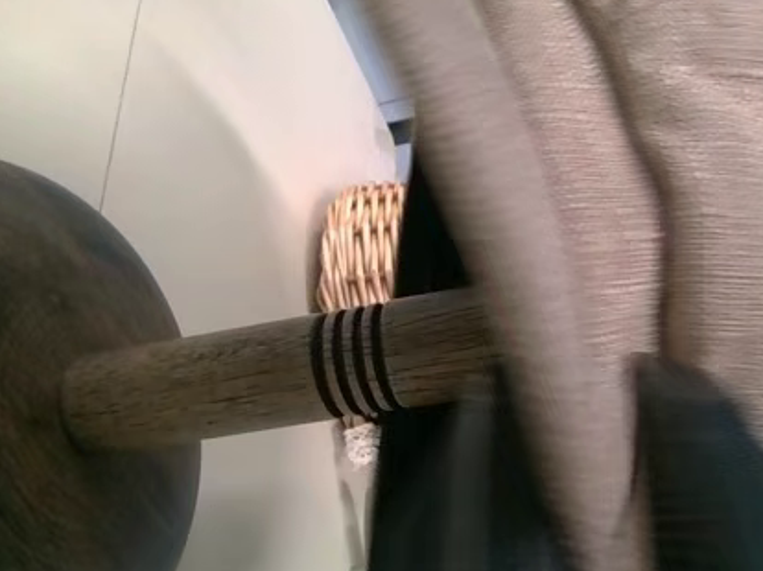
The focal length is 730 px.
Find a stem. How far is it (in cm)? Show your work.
Location: (264, 369)
Opposite edges: (269, 323), (287, 426)
Span in the image = √((287 - 269)² + (426 - 323)²) = 105 px
True span ≈ 2.1 cm
Depth = focal length × true span / span in the image = 730 × 2.1 / 105 = 14.6 cm
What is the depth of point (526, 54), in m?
0.111
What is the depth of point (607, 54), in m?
0.125
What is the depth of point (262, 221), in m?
0.400
